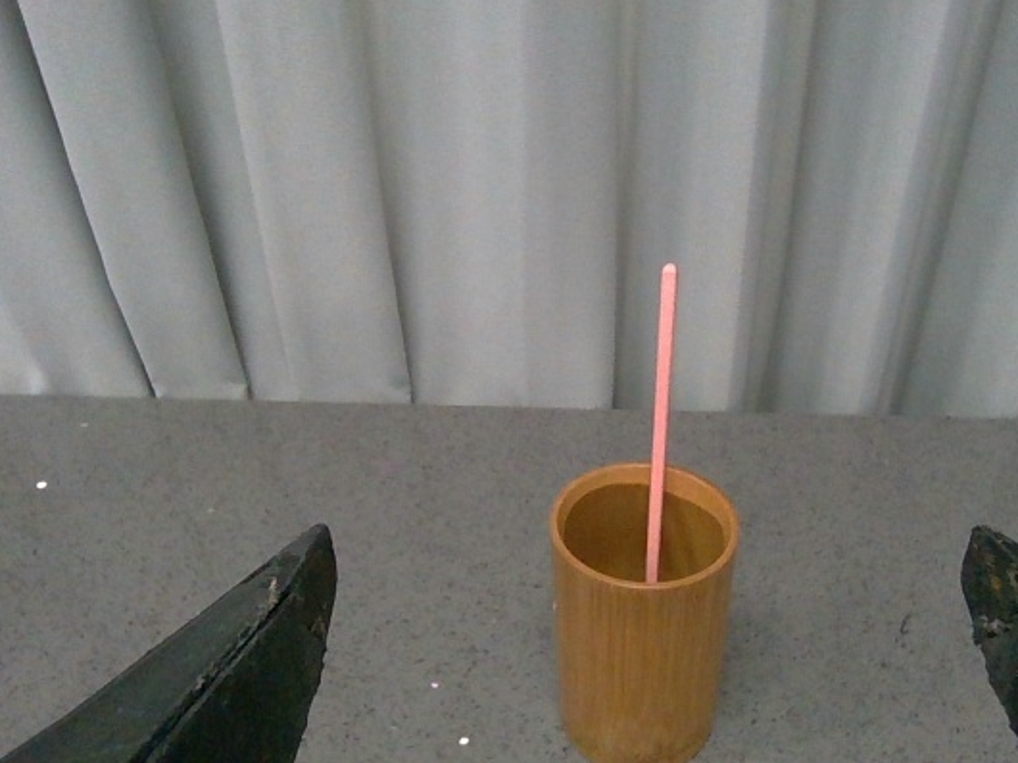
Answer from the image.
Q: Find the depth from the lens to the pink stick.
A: Maybe 0.359 m.
